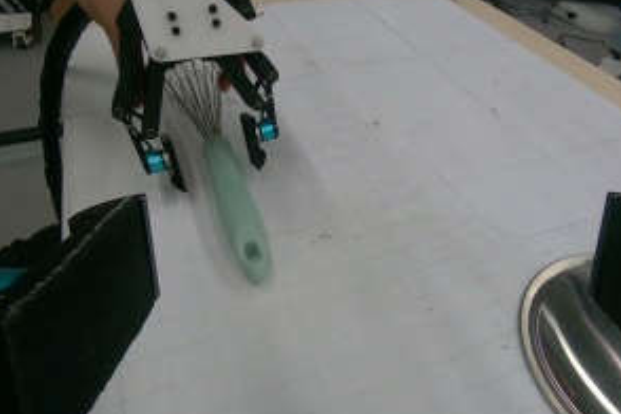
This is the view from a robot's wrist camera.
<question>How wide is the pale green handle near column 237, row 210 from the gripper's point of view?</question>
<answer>0.022 m</answer>
